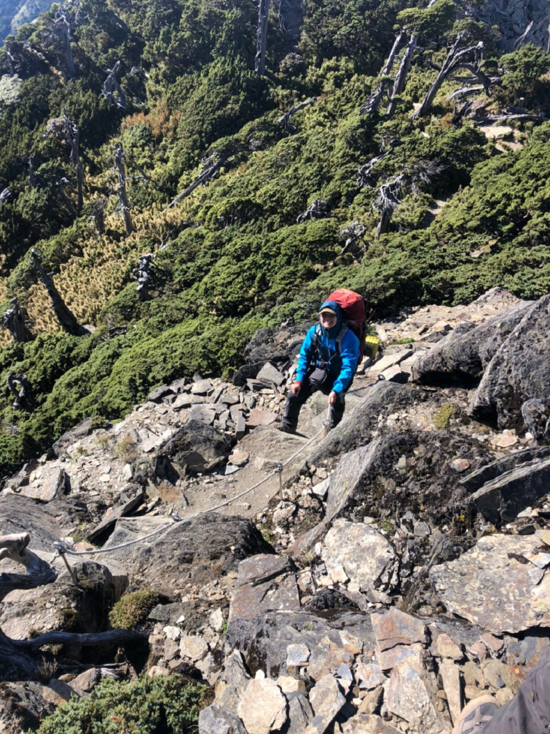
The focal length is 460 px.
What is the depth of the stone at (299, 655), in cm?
326.4
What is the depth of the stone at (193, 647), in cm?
402.7
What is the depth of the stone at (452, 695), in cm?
280.5
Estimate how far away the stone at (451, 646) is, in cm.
299.0
